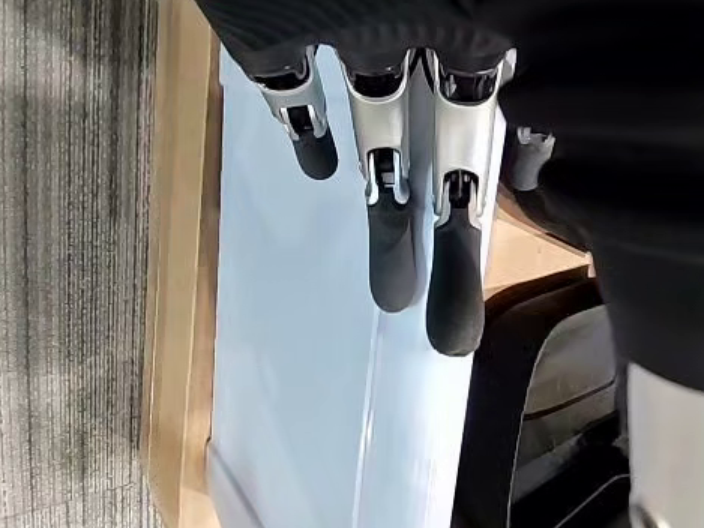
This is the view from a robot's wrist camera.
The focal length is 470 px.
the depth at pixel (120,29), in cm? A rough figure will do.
53 centimeters
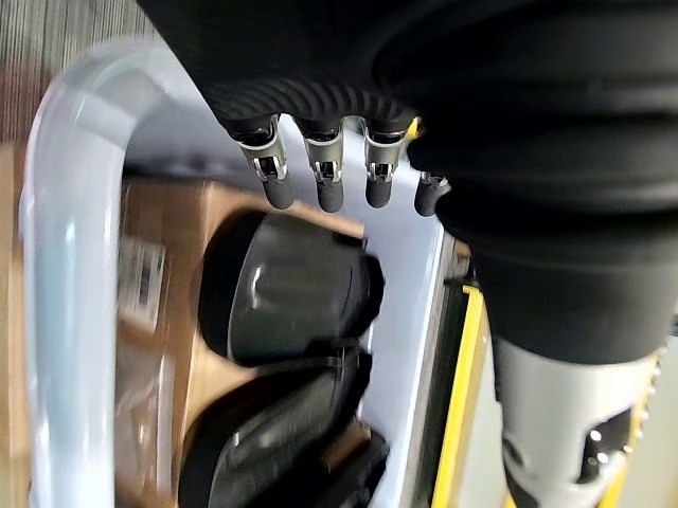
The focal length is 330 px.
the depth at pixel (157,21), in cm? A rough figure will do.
6 centimeters
